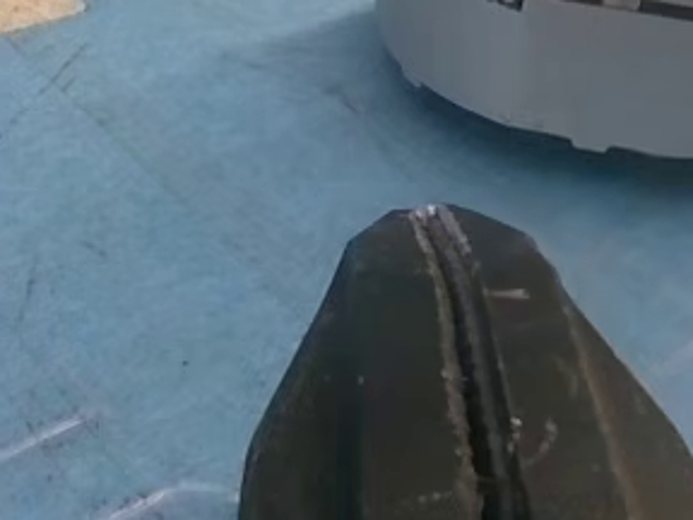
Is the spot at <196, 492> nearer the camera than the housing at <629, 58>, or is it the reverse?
the spot at <196, 492>
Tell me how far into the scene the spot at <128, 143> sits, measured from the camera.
approx. 0.161m
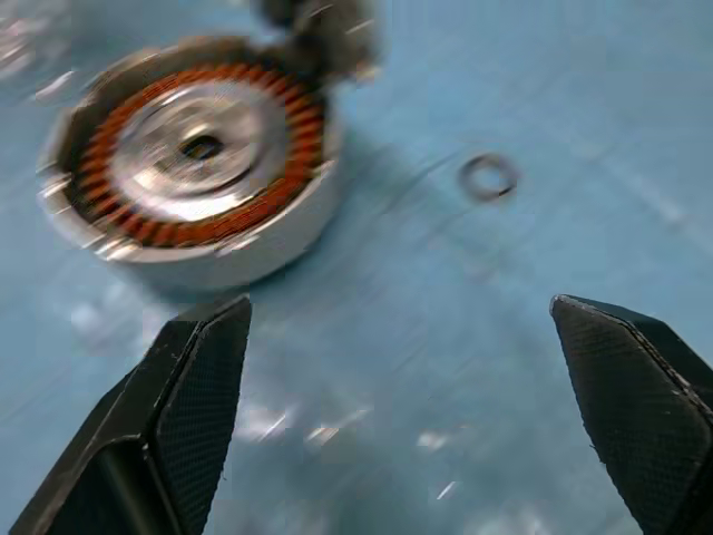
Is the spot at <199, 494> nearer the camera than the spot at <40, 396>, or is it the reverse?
the spot at <199, 494>
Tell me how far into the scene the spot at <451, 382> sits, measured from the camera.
approx. 0.137m
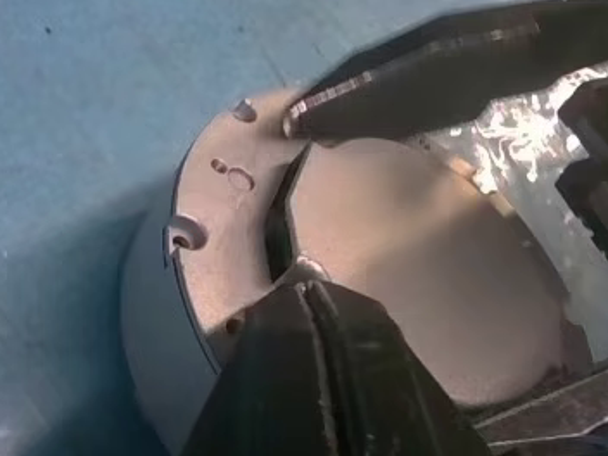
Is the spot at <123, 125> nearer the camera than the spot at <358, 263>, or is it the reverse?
the spot at <358, 263>
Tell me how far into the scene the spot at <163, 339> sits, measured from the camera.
approx. 0.105m
